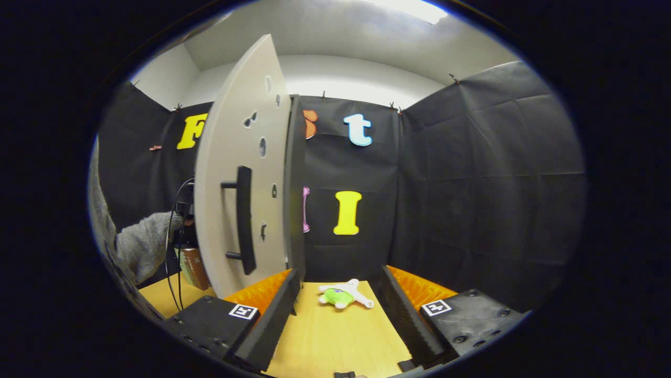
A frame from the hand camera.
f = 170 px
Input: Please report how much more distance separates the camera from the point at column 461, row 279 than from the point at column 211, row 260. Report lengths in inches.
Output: 17.4 inches
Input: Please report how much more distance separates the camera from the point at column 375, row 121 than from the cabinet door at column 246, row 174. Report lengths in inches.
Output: 38.0 inches
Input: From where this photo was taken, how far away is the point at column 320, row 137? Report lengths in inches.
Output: 41.4 inches
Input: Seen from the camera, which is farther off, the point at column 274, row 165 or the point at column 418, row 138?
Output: The point at column 418, row 138
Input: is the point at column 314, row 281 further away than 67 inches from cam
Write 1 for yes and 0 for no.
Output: 0
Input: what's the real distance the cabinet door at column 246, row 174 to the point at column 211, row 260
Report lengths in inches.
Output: 4.8 inches
